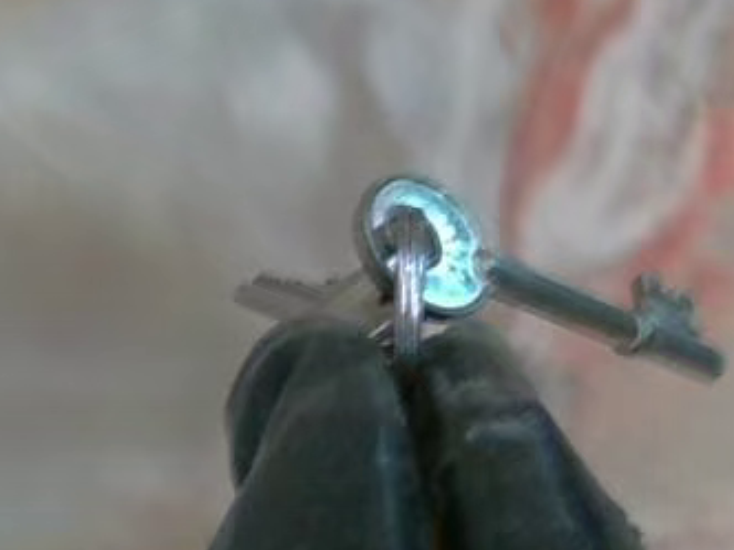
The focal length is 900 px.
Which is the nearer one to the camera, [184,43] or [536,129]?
[184,43]

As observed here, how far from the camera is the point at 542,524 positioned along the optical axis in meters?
0.060

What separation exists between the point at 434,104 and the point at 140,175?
7.3cm

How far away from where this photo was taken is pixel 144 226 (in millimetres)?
168

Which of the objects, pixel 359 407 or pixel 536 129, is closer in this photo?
pixel 359 407

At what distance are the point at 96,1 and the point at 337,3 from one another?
49 mm

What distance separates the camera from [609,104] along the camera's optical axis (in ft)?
0.806

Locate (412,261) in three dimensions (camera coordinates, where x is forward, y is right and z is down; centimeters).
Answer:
(9.8, 0.5, -0.1)

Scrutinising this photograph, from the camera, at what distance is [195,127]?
0.553 ft

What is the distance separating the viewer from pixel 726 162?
0.963 feet

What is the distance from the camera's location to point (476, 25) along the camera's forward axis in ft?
0.673

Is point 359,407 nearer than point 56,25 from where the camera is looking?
Yes

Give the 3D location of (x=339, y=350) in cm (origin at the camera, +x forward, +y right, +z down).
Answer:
(7.9, -0.3, 0.7)

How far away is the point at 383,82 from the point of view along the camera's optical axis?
194 millimetres

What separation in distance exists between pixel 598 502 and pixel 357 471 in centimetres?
1.8

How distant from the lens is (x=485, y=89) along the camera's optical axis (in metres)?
0.214

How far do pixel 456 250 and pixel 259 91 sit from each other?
0.274 feet

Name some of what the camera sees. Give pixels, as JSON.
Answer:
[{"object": "ring", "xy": [410, 297]}]
